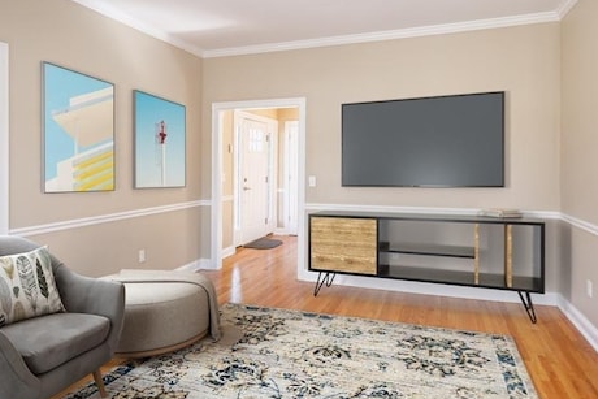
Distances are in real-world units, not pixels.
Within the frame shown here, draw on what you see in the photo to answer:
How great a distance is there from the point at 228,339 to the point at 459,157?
9.03 ft

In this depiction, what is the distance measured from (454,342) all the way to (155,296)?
81.5 inches

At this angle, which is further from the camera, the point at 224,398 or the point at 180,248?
the point at 180,248

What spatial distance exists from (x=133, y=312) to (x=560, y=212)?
12.1ft

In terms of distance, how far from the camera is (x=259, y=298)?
4.27 m

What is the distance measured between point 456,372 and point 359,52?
3.30 m

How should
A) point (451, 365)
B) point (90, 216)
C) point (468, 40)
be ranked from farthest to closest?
point (468, 40), point (90, 216), point (451, 365)

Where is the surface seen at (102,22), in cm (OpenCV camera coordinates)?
(-168, -150, 381)

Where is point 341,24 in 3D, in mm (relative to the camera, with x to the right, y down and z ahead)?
(399, -1680, 4399)

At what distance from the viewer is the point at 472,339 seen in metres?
3.24

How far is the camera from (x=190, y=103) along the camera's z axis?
5.16m

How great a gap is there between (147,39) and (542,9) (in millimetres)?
3626

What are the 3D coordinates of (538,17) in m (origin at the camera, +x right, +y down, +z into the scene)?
(2.14, -1.62, 4.19)

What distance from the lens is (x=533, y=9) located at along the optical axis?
13.4 feet

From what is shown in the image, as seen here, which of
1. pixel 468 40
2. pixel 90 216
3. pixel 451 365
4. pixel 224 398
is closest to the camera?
pixel 224 398

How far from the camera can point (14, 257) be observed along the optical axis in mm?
2259

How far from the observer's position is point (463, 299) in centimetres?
437

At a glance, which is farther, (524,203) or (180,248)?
(180,248)

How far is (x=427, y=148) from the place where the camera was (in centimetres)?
448

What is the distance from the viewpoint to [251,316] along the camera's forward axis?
3.67m

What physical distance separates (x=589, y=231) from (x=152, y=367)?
3155 mm

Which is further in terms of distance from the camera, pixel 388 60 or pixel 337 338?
pixel 388 60

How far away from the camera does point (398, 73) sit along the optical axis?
463 centimetres
